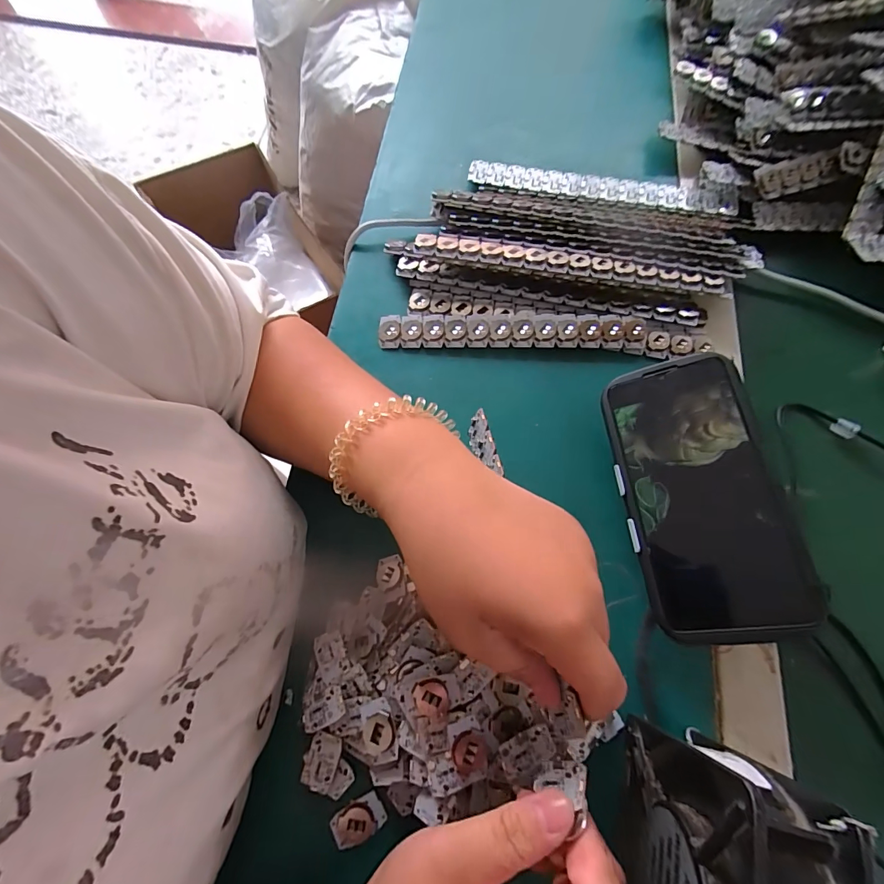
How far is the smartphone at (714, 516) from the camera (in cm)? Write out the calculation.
Opposite edges: (663, 362), (752, 643)
Physical size across the line of sight: about 18.5 cm
Size in the image = sqrt((752 - 663)^2 + (643 - 362)^2) = 295 px
Focal length: about 430 px
Depth = focal length * physical size / size in the image = 430 * 18.5 / 295 = 27.0 cm
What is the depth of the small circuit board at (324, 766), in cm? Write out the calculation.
Opposite edges: (331, 734), (312, 791)
Physical size across the line of sight: about 3.5 cm
Size in the image = sqrt((331 - 312)^2 + (791 - 734)^2) = 60 px
Depth = focal length * physical size / size in the image = 430 * 3.5 / 60 = 25.1 cm
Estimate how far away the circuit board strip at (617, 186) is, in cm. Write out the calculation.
Opposite edges: (468, 170), (737, 206)
Physical size across the line of sight: about 26.3 cm
Size in the image = sqrt((737 - 468)^2 + (206 - 170)^2) = 271 px
Depth = focal length * physical size / size in the image = 430 * 26.3 / 271 = 41.7 cm
